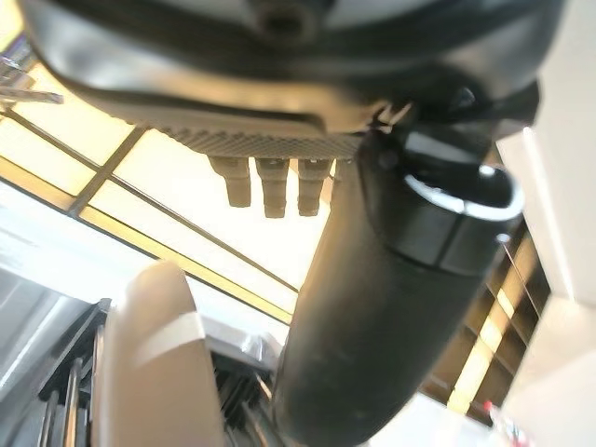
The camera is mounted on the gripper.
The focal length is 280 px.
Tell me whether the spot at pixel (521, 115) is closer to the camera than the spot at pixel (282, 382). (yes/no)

Yes

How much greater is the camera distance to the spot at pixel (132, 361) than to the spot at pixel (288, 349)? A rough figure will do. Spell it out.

Thirty-four millimetres

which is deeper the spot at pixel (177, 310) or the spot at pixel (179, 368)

The spot at pixel (177, 310)

